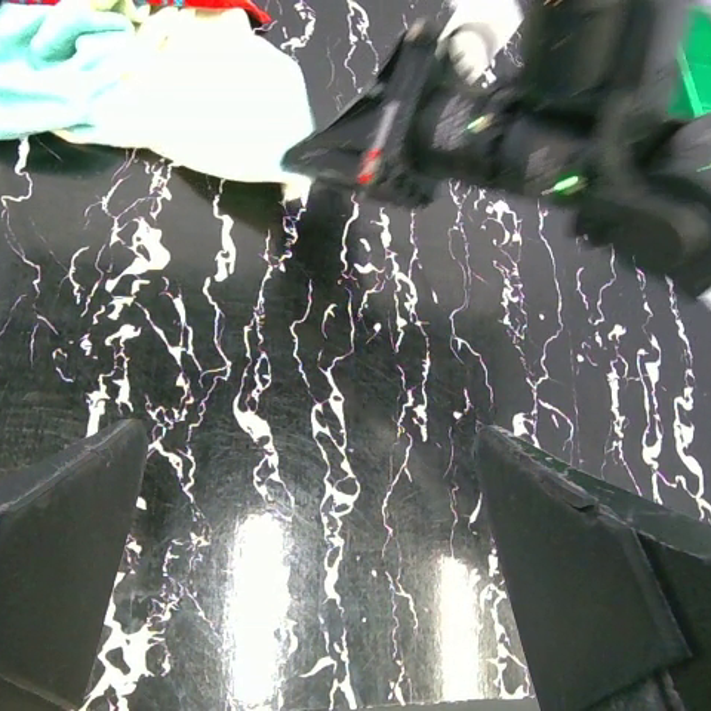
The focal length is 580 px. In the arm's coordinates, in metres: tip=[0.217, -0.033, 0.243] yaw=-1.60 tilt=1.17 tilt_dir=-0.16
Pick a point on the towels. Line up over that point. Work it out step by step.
Towels: at (182, 88)
Where the gripper would land: (197, 491)
Offset right in the image ≈ -0.034 m
Offset up in the image ≈ 0.279 m
Image right, in the arm's axes = (cos(yaw), sin(yaw)) = (cos(-1.60), sin(-1.60)) = (-0.029, -1.000)
Image up, in the arm's axes = (-sin(yaw), cos(yaw)) = (1.000, -0.029)
Move = offset right * image right + offset up * image up = -0.034 * (-0.029, -1.000) + 0.279 * (1.000, -0.029) = (0.280, 0.026) m
Goal = tip + move = (0.217, -0.033) + (0.280, 0.026) = (0.497, -0.007) m
Distance to move = sqrt(0.280^2 + 0.026^2) = 0.281 m
Lined up before moving (within 0.02 m)? 0.281 >= 0.02, so no
